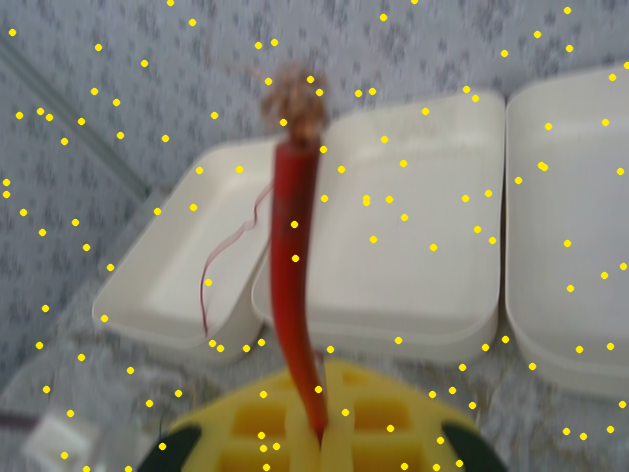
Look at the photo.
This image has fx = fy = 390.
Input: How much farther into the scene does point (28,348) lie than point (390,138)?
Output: around 110 millimetres
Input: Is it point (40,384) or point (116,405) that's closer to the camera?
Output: point (116,405)
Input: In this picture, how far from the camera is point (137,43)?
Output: around 608 millimetres
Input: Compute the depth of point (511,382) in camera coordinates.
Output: around 338 millimetres
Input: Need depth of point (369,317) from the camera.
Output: around 434 millimetres
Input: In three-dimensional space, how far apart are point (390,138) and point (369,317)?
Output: around 301 millimetres
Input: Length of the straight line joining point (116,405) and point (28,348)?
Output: around 344 millimetres
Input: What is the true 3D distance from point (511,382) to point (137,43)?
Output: around 690 millimetres
